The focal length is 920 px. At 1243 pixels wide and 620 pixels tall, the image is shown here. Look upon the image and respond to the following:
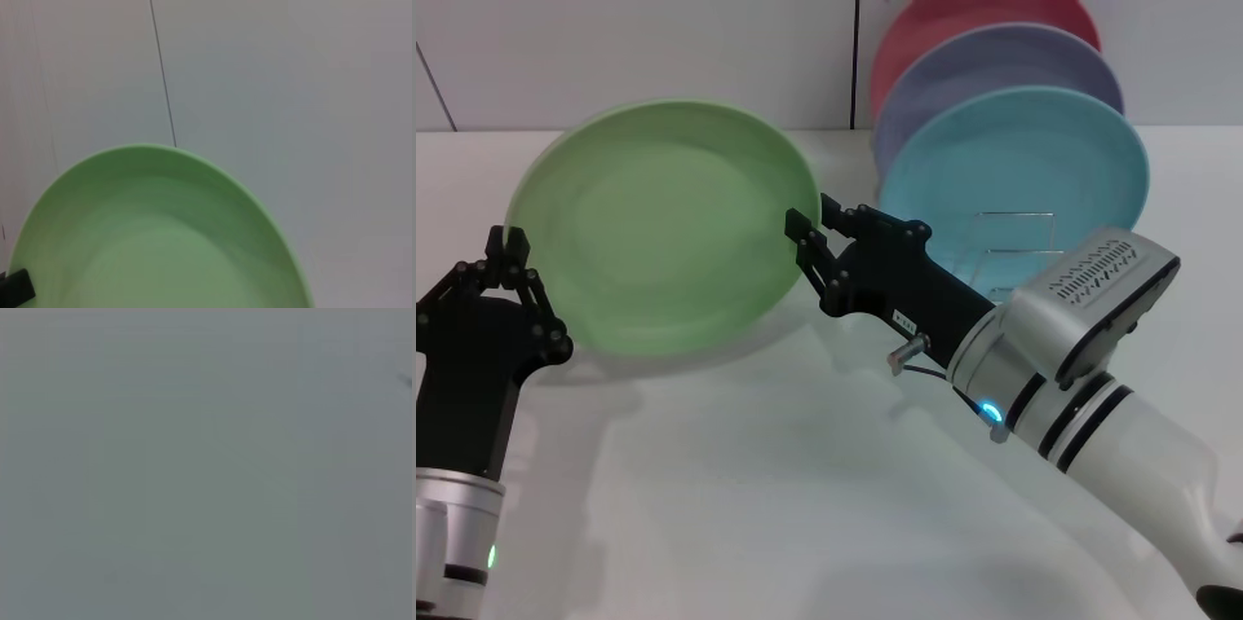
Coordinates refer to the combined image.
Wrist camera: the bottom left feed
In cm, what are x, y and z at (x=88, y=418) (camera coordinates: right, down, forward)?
(-6.7, -2.8, 52.7)

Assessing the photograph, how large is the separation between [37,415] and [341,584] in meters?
0.197

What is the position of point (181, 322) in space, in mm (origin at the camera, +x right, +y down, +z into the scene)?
(-15, -85, 551)

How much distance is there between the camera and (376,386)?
55.8 cm

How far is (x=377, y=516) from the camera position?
1.768 ft

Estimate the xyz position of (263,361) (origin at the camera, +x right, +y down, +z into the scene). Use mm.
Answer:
(33, -61, 552)

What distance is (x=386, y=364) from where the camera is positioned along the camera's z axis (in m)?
0.563

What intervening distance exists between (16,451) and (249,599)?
0.512 feet

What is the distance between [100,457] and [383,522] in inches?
6.49

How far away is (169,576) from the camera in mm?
511

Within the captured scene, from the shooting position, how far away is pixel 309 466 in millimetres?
540

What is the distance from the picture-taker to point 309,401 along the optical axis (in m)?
0.550

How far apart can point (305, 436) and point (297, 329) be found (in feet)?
0.215

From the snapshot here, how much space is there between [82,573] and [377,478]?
17.8cm

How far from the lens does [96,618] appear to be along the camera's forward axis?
0.499 metres

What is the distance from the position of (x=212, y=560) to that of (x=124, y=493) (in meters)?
0.062

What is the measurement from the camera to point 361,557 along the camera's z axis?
1.743 feet

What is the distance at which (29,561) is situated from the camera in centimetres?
50.1
